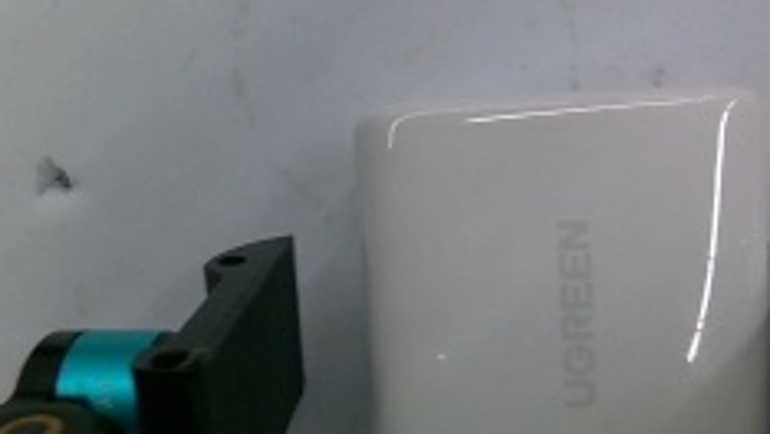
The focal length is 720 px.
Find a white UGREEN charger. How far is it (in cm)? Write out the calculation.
Location: (567, 212)
Edge pixels: (372, 350), (766, 330)
Size in the image = √((766 − 372)² + (350 − 330)²) = 395 px
Actual size ≈ 4.2 cm
Distance from the camera = focal length × actual size / size in the image = 720 × 4.2 / 395 = 7.7 cm
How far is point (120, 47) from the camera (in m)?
0.104
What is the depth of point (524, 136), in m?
0.079
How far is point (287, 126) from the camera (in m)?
0.104
